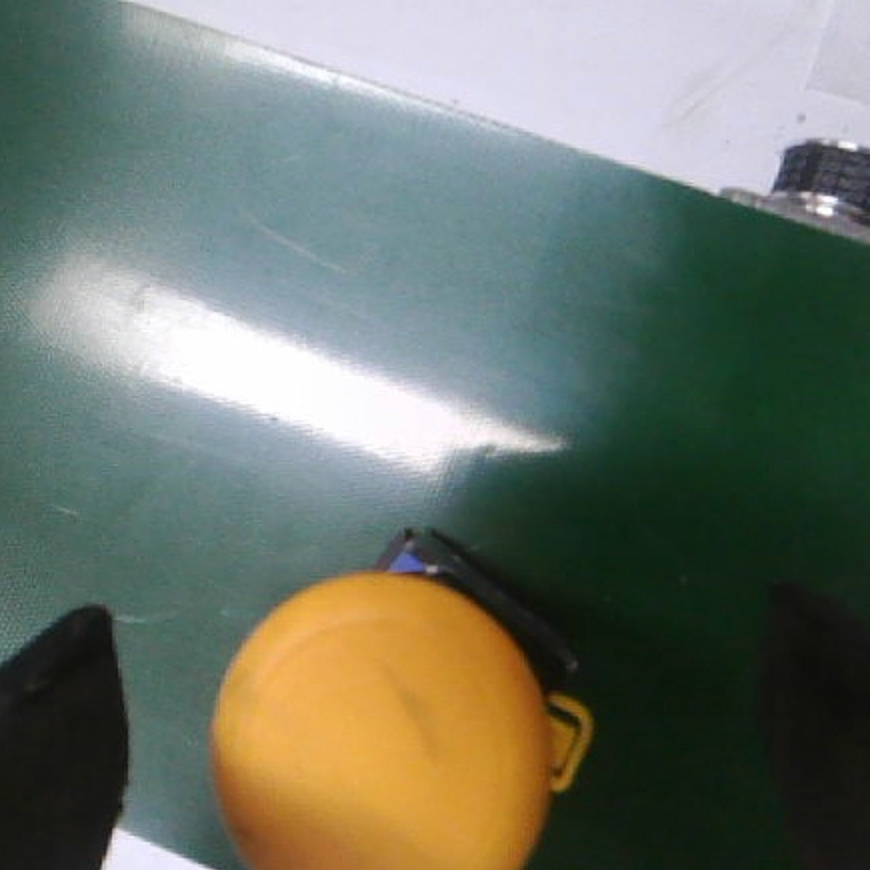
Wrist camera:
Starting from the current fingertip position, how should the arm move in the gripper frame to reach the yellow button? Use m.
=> left: 0.008 / down: 0.005 / back: 0.005
